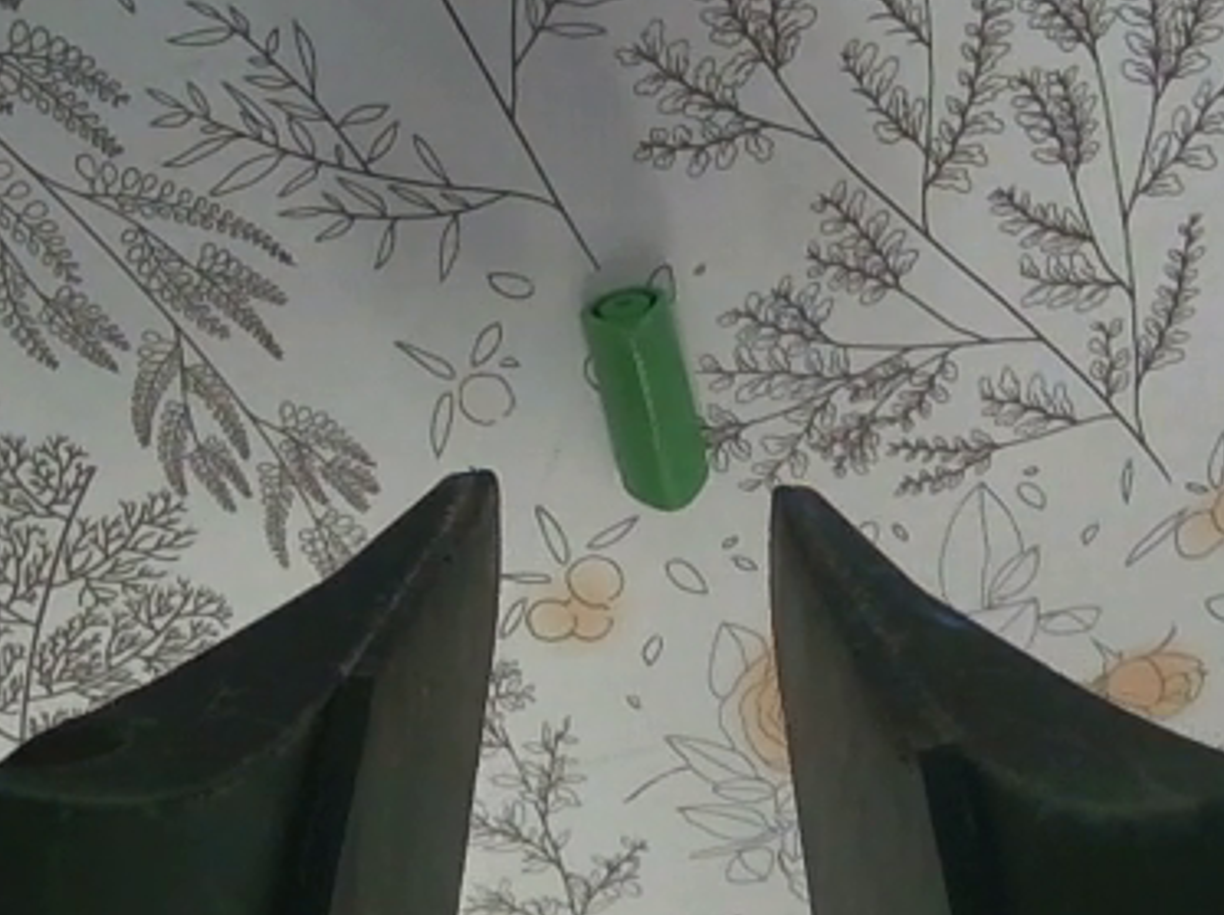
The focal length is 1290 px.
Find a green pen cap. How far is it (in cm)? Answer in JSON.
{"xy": [634, 339], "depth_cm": 17.3}
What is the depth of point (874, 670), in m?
0.090
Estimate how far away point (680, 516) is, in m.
0.197
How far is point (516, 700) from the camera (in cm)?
20.9
